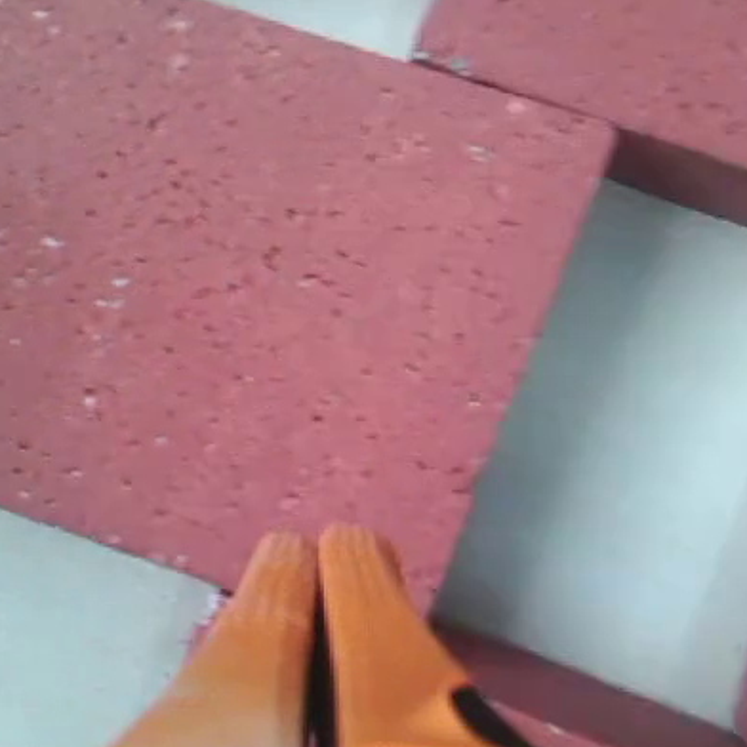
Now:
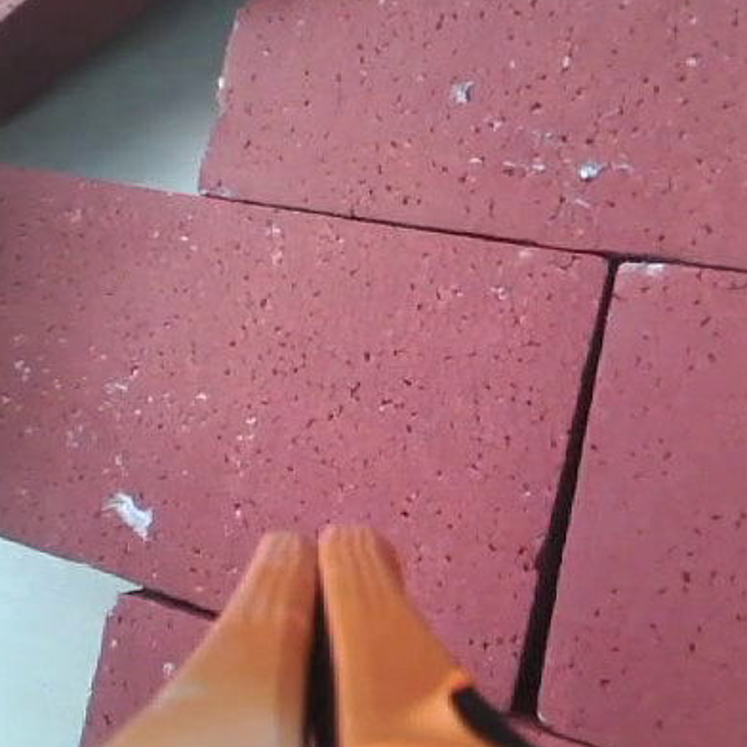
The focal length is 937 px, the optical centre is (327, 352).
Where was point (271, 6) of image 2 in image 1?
out of view
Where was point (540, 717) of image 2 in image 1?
out of view
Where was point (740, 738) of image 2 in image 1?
out of view
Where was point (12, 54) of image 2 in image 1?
out of view
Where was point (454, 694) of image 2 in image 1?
on the gripper
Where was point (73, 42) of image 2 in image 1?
out of view
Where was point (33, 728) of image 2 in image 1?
out of view
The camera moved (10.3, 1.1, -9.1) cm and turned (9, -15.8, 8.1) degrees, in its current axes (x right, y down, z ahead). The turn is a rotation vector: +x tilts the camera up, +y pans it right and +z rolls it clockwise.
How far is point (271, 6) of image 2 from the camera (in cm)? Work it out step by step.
Same point in image 1: out of view, so can't triangulate
Depth ≈ 28.7 cm
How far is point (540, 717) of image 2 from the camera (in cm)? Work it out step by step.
Same point in image 1: out of view, so can't triangulate
Depth ≈ 23.3 cm
